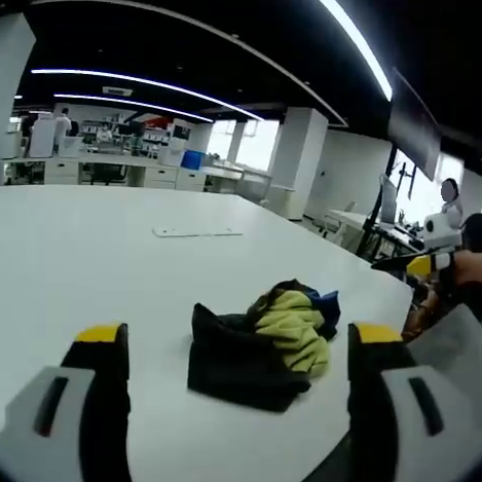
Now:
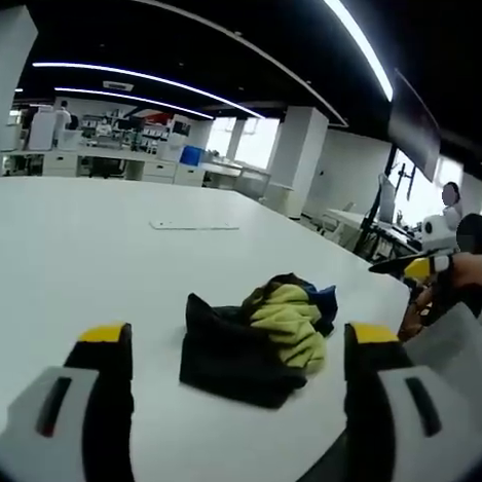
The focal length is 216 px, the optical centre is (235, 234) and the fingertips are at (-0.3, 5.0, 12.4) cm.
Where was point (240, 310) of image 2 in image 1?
[245, 318]
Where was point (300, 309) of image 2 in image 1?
[303, 315]
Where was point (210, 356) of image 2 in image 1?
[216, 363]
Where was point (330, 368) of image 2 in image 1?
[333, 372]
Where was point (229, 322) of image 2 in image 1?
[234, 329]
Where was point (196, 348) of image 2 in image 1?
[203, 356]
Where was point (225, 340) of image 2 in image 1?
[231, 347]
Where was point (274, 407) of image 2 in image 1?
[279, 411]
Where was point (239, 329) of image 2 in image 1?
[245, 336]
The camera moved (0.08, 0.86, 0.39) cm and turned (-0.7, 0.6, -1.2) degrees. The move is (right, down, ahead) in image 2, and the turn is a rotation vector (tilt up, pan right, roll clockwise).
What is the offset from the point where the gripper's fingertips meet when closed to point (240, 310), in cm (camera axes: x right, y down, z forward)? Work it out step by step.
In image 1: (245, 318)
Lens distortion: small
Corrected for the turn = (245, 318) rotated by (0.7, -0.6, 1.2) degrees = (241, 315)
Parallax in y = 315 - 310 = 5 px, too small to triangulate
Depth by eye: about 27.3 cm
Right of the camera: about 0.6 cm
Down from the camera: about 10.0 cm
From the fingertips = (right, down, depth) - fingertips = (0.6, 10.0, 27.3) - (-0.3, 5.0, 12.4) = (0.9, 5.0, 14.9) cm
Between the fingers? no
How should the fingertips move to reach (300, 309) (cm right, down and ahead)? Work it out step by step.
In image 1: (303, 315)
Lens distortion: small
Corrected for the turn = (303, 315) rotated by (0.7, -0.6, 1.2) degrees = (299, 313)
Parallax in y = 313 - 309 = 4 px, too small to triangulate
Depth by eye: about 29.7 cm
Right of the camera: about 9.7 cm
Down from the camera: about 11.2 cm
From the fingertips = (right, down, depth) - fingertips = (9.7, 11.2, 29.7) - (-0.3, 5.0, 12.4) = (10.0, 6.2, 17.3) cm
Between the fingers? no
